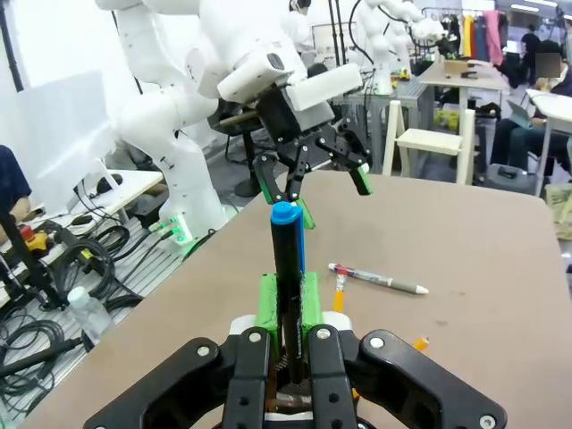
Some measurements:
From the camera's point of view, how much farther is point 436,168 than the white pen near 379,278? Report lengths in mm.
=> Subtracting the depth of the white pen near 379,278 from that of point 436,168 gives 2077 millimetres.
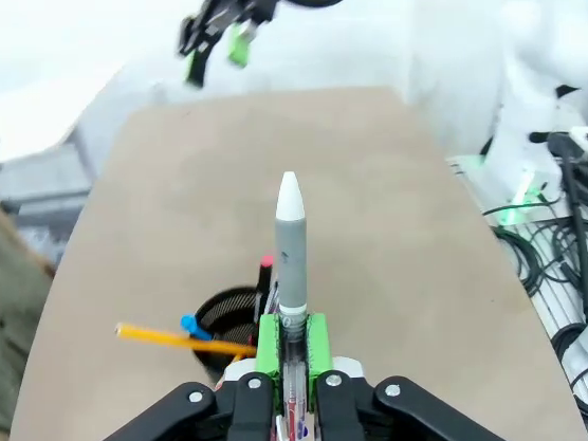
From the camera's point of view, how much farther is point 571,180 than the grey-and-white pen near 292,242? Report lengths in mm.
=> Subtracting the depth of the grey-and-white pen near 292,242 from that of point 571,180 gives 585 millimetres.
